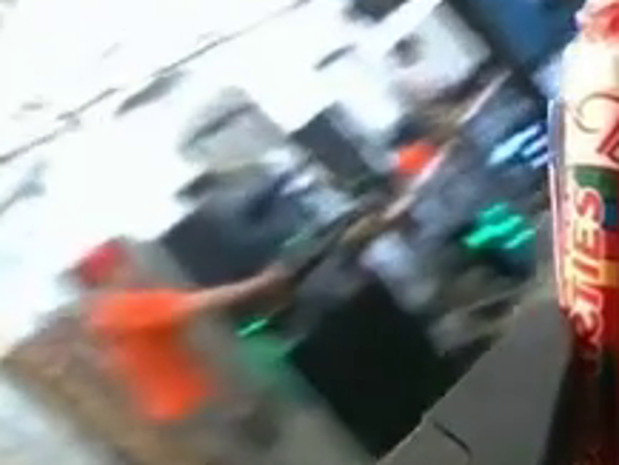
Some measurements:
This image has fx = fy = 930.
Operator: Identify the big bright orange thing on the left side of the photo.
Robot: It is an orange shirt worn by a person.
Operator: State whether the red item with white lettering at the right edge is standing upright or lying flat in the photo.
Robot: Roughly upright
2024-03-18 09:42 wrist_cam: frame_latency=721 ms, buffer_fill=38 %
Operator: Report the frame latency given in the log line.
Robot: 721 ms
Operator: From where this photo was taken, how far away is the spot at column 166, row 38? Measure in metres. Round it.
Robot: 5.0 m.
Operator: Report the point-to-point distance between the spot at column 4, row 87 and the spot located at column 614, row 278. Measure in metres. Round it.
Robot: 5.2 m.
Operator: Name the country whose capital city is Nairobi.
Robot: Kenya
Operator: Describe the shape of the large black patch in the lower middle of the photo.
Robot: It is roughly a four-sided block, tilted and blurred.
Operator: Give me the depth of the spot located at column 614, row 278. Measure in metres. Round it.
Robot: 0.1 m.
